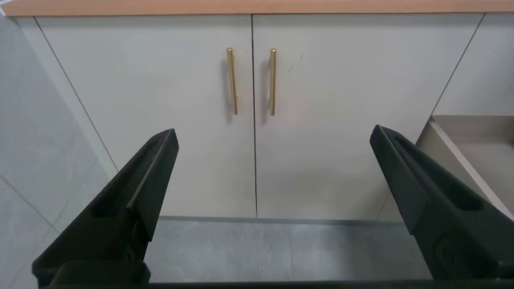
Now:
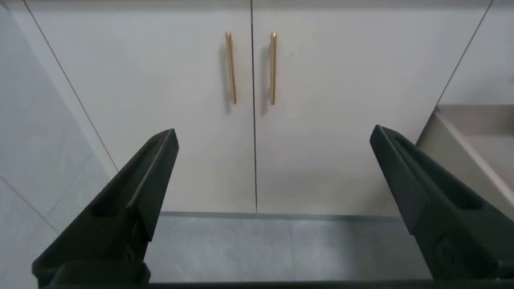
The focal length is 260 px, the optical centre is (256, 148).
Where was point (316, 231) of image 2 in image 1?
[315, 235]
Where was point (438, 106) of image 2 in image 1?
[432, 116]
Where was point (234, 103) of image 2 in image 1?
[235, 113]
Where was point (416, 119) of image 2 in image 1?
[412, 128]
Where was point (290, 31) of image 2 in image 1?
[289, 46]
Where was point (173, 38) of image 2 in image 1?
[176, 53]
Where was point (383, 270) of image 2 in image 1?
[380, 273]
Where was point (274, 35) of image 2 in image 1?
[273, 51]
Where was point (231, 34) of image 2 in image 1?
[233, 50]
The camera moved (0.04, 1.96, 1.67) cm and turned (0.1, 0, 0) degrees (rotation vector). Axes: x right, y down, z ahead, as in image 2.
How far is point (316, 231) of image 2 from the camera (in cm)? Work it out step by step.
Same point in image 1: (315, 235)
Lens distortion: small
Without the rotation = (315, 235) rotated by (-0.1, 0, 0) degrees = (315, 236)
Disparity in y = 236 − 231 = 5 px, too small to triangulate
Depth by eye ≈ 85.0 cm
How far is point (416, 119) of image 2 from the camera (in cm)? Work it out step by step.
Same point in image 1: (412, 128)
Lens distortion: small
Without the rotation = (412, 128) rotated by (-0.1, 0, 0) degrees = (412, 128)
Disparity in y = 128 − 119 = 9 px, too small to triangulate
Depth by eye ≈ 55.8 cm
